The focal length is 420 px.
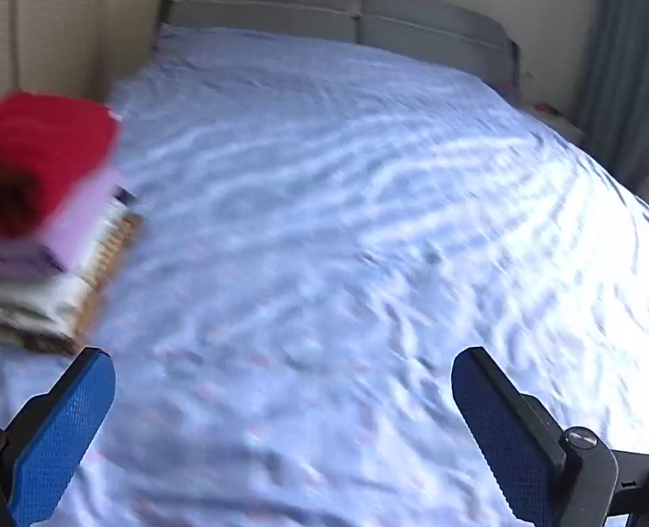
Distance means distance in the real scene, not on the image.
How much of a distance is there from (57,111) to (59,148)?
0.09 m

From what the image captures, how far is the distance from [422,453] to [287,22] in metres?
1.82

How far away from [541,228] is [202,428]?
0.69 m

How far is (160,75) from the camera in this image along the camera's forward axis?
119.7 cm

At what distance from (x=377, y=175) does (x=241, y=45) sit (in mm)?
1062

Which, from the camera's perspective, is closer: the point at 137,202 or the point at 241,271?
the point at 241,271

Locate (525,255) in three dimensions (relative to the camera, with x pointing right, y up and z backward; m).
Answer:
(0.339, 0.009, -0.644)

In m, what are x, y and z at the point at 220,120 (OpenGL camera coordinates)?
(-0.229, 0.318, -0.871)

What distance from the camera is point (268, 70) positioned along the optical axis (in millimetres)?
1322

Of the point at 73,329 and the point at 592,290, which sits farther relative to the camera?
the point at 592,290

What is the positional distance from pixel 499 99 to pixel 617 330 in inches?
53.45

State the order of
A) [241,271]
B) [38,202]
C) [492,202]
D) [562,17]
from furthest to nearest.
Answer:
[562,17] → [492,202] → [241,271] → [38,202]

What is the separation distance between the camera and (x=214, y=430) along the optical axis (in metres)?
0.34

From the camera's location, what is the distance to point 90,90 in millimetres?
1835

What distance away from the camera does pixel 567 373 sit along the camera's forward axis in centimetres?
47.1

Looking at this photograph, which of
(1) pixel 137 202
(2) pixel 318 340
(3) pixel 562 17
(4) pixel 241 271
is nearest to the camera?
(2) pixel 318 340

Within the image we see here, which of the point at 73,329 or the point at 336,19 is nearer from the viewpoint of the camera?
the point at 73,329

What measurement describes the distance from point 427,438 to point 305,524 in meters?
0.15

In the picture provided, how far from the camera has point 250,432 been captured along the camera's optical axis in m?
0.35

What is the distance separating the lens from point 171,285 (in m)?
0.47

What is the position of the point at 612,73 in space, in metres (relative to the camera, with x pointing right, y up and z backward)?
(1.671, 1.015, -1.760)

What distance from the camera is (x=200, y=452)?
323mm

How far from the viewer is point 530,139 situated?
4.340ft
